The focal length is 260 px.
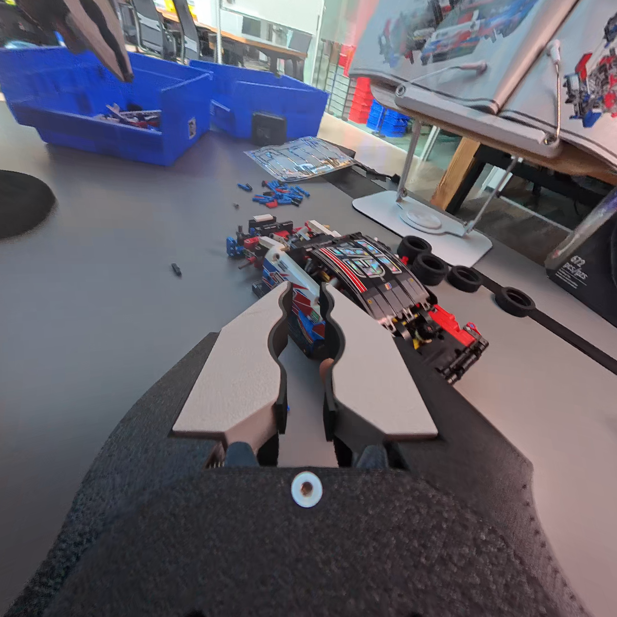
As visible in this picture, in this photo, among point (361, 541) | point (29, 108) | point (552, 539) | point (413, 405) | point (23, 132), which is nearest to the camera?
point (361, 541)

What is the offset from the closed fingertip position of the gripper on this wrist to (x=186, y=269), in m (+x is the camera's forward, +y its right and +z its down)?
(0.120, -0.128, -0.026)

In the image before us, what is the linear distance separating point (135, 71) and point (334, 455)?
801 mm

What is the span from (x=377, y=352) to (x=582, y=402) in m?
0.30

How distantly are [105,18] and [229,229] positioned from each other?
0.29 metres

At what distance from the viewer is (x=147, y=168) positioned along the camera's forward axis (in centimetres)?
41.5

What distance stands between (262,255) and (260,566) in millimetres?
262

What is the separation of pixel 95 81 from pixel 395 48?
0.54m

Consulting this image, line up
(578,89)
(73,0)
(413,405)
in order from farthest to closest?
1. (73,0)
2. (578,89)
3. (413,405)

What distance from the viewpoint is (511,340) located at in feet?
0.96

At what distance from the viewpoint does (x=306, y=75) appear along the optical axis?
10.846 feet

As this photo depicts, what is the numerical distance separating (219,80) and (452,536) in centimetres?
92.3

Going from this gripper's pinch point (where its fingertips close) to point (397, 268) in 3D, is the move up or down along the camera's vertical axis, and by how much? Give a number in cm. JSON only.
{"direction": "up", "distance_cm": 2.1}

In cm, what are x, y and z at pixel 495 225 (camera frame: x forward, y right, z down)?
(247.1, 178.4, -79.3)

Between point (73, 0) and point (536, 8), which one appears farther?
point (73, 0)

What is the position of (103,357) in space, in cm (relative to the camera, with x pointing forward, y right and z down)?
(19.2, -15.2, 3.6)

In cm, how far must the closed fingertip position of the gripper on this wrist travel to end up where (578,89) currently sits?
35.9

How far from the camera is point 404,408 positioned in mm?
69

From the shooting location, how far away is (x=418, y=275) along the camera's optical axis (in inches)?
13.26

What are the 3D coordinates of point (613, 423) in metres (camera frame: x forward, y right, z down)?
(0.239, 0.281, 0.106)

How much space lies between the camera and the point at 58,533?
0.12m

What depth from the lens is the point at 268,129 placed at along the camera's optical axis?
572mm

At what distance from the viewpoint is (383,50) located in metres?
0.36

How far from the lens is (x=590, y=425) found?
0.23 m

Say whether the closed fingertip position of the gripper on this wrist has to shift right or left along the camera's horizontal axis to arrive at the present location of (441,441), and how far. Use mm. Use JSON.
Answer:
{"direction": "right", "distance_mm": 32}

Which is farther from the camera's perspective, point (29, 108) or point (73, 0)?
point (29, 108)

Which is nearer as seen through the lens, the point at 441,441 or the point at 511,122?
the point at 441,441
